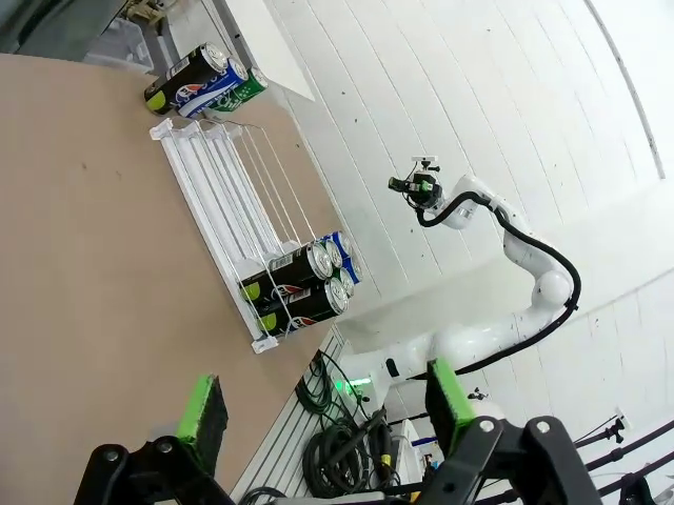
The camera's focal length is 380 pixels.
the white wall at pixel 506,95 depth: 1.76 m.
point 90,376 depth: 0.30 m.
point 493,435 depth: 0.09 m.
